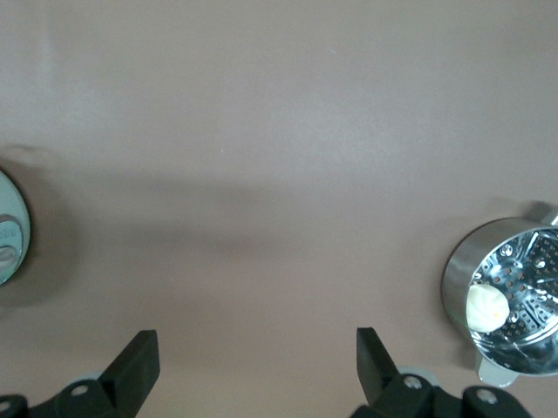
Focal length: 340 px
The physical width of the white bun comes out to 2.7 inches.
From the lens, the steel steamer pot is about 22.9 inches away.
